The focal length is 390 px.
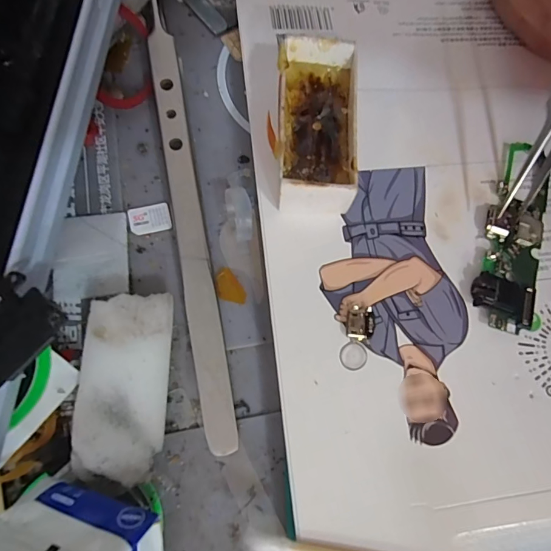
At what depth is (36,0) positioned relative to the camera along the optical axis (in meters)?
0.112

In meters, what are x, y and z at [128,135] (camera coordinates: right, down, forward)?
(-0.049, -0.047, 0.136)

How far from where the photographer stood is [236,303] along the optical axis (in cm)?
12.1

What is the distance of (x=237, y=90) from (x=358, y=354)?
10.2 cm

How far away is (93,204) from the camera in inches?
5.04

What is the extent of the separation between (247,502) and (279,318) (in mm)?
51

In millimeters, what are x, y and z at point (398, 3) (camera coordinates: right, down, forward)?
(47, -102, 145)

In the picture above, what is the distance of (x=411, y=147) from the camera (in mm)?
124

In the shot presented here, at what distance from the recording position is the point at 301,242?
0.115m

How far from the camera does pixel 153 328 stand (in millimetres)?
108

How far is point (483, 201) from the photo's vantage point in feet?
0.390

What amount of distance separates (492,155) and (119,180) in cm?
12.3

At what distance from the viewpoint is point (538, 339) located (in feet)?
0.349

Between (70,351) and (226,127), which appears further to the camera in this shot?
(226,127)

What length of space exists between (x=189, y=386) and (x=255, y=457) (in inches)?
1.09

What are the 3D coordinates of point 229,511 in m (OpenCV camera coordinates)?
(-0.012, 0.064, 0.104)

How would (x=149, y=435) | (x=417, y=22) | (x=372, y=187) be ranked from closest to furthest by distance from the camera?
(x=149, y=435), (x=372, y=187), (x=417, y=22)

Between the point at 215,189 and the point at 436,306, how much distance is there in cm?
7.9

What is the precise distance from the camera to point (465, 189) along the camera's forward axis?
0.394ft

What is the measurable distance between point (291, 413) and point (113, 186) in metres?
0.090

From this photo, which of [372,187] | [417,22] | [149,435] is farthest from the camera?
[417,22]

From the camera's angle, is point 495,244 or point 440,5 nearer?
point 495,244

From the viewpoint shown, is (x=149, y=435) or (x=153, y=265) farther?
(x=153, y=265)
